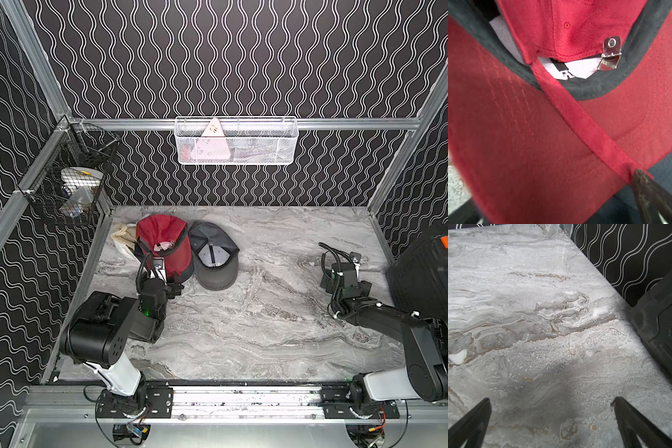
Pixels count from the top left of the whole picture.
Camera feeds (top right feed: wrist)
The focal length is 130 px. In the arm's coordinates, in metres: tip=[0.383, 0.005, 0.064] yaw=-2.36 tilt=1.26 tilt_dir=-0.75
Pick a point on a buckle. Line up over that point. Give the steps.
Buckle: at (610, 52)
Where the gripper would land: (578, 195)
Gap right in the image ≈ 0.039 m
Gap up in the image ≈ 0.073 m
Image right, in the arm's axes = (cos(yaw), sin(yaw)) = (cos(-2.36), sin(-2.36)) = (-0.710, -0.704)
Image up, in the arm's axes = (-sin(yaw), cos(yaw)) = (0.704, -0.710)
Move = gap right × image right + gap up × image up = 0.039 × (-0.710, -0.704) + 0.073 × (0.704, -0.710) = (0.024, -0.079) m
Goal = tip + move = (0.383, 0.005) + (0.024, -0.079) = (0.407, -0.074) m
Length of the move = √(0.024² + (-0.079)²) = 0.083 m
Lined up already (within 0.02 m)? 0.083 ≥ 0.02, so no
